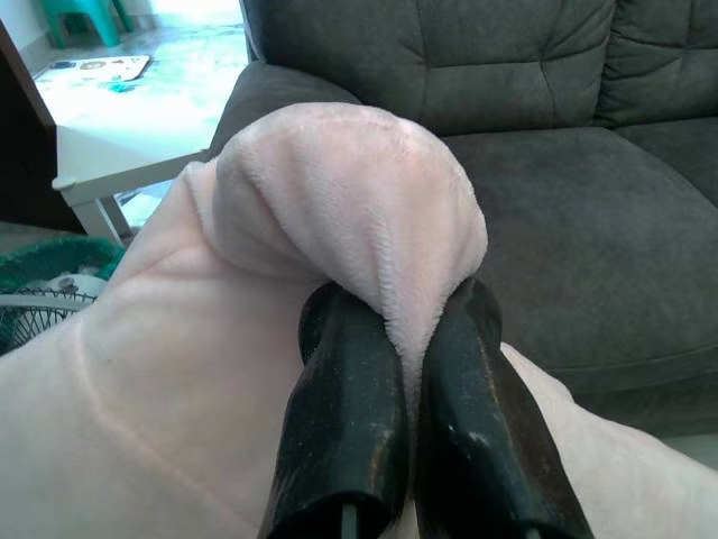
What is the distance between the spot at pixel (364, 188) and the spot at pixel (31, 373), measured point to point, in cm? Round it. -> approx 11 centimeters
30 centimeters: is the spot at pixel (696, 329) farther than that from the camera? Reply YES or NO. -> YES.
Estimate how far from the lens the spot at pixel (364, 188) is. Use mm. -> The depth is 70 millimeters.
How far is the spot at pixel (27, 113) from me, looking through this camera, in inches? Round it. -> The depth is 43 inches.
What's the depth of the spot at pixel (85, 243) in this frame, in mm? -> Depth: 918 millimeters.
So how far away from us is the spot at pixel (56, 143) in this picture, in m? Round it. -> Its depth is about 1.14 meters.
